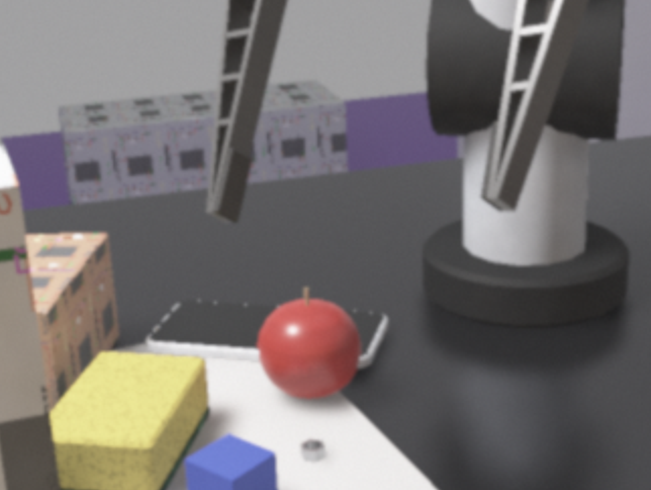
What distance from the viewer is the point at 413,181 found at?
43.25 inches

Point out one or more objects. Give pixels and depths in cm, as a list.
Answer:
- block (233, 484): 55.1 cm

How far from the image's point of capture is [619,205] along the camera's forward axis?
1.009m

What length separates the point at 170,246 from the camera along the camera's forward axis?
3.143 ft

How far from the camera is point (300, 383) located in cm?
66.8

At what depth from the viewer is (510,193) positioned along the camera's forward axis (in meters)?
0.292

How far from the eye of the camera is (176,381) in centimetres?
63.8
